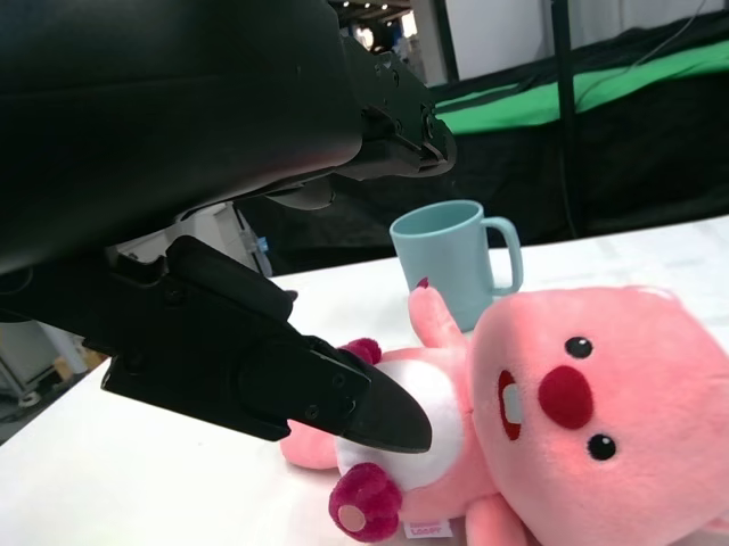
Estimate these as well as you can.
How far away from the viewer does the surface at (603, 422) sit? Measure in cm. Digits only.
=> 14.5
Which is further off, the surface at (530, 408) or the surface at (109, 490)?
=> surface at (109, 490)
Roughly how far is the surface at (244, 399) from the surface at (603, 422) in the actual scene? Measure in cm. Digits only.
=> 11.5
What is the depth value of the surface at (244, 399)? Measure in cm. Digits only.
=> 9.6
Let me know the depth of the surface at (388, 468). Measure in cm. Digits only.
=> 18.5
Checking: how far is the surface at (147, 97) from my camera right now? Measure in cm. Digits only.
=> 5.7
